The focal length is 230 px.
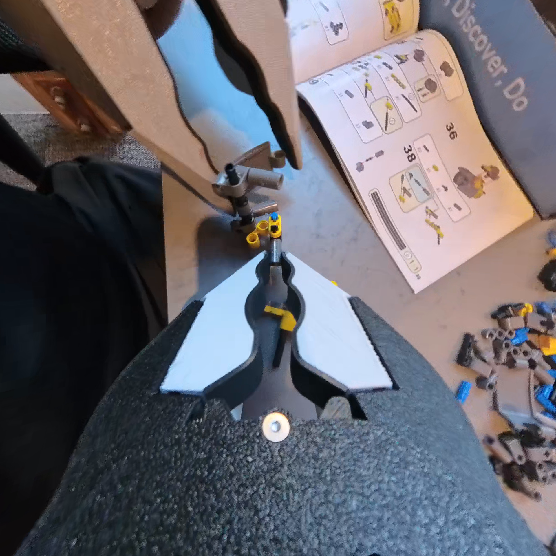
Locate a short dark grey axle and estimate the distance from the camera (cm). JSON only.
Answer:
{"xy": [275, 251], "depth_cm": 13.9}

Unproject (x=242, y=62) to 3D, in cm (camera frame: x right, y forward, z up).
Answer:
(-1.7, 11.1, 10.2)

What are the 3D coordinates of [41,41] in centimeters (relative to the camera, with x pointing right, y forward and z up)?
(-7.6, 7.5, 7.6)

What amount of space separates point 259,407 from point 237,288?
3.61 inches

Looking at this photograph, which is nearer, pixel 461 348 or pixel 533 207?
pixel 461 348

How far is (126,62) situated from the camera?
85mm

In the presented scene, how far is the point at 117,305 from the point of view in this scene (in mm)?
213

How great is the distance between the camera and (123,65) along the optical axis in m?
0.085

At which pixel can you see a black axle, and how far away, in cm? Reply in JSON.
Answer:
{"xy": [279, 350], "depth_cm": 15.1}

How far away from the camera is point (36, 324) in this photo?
147mm

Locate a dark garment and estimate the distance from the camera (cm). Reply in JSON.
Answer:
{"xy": [75, 270], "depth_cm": 18.7}

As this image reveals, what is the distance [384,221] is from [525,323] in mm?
127

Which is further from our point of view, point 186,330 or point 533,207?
point 533,207

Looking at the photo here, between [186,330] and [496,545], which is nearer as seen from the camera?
[496,545]

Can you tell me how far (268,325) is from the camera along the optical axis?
157 millimetres

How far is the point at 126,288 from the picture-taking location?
0.232 metres

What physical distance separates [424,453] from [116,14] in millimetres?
153

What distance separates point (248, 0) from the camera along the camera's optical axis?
9.2 centimetres

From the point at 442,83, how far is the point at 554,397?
245 millimetres

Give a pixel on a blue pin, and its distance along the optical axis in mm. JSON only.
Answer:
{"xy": [274, 216], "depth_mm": 139}

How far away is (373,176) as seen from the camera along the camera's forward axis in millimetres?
171
